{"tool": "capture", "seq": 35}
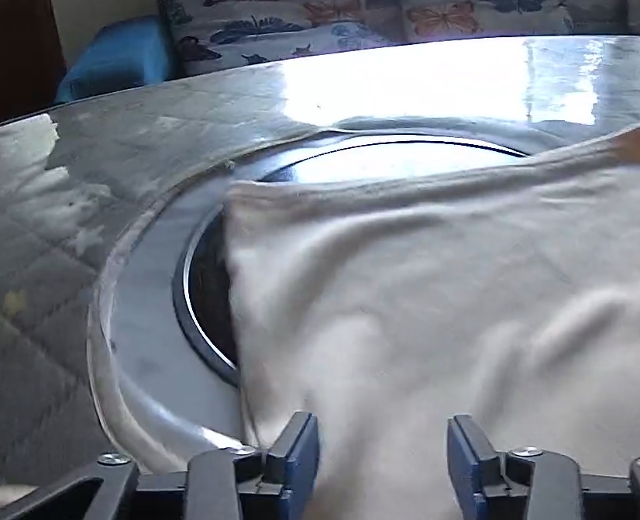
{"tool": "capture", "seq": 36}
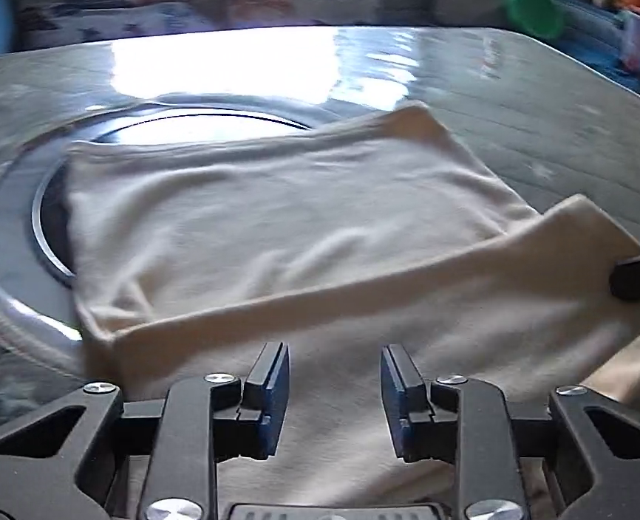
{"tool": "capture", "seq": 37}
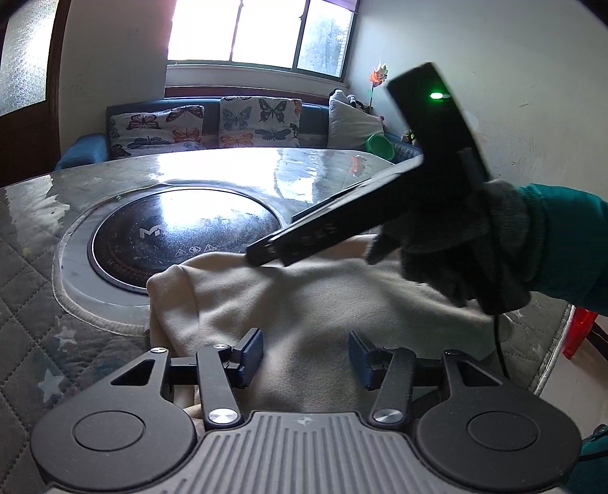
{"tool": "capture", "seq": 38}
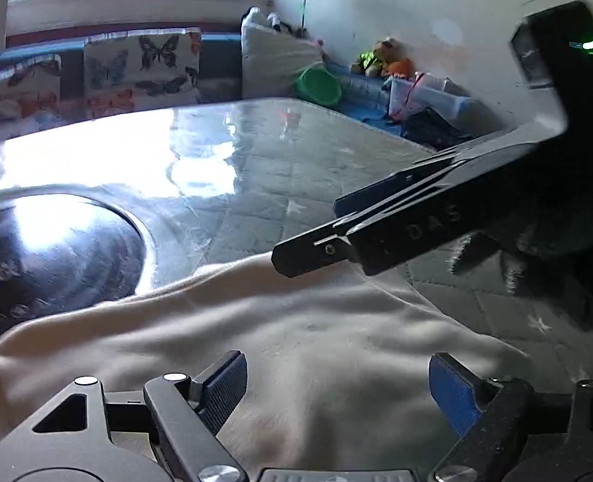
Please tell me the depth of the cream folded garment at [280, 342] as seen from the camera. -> Roughly 7.8in
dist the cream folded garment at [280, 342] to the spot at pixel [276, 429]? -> Roughly 2.0in
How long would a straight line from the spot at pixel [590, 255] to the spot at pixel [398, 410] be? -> Roughly 5.0in
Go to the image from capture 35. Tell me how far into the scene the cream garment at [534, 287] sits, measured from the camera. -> Roughly 9.6in
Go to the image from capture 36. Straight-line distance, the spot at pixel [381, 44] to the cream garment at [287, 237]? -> Roughly 17.0in
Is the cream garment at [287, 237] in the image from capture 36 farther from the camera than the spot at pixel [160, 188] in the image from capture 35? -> No
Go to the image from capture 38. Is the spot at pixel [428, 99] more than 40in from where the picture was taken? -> Yes
